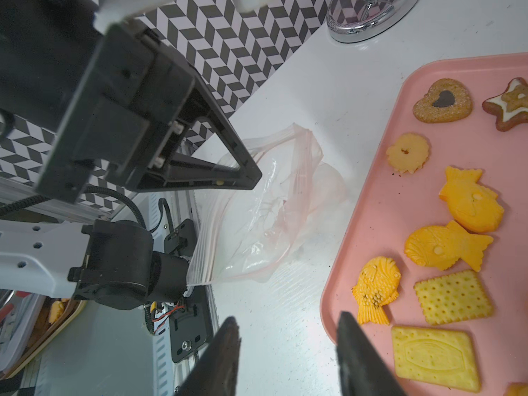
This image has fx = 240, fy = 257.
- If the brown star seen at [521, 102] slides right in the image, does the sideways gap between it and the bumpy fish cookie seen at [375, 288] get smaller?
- No
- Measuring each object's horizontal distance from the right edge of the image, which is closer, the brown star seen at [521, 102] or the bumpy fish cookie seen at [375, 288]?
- The brown star
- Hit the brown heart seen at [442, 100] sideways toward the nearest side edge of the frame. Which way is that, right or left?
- Right
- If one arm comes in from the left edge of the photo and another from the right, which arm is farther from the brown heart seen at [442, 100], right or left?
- Left
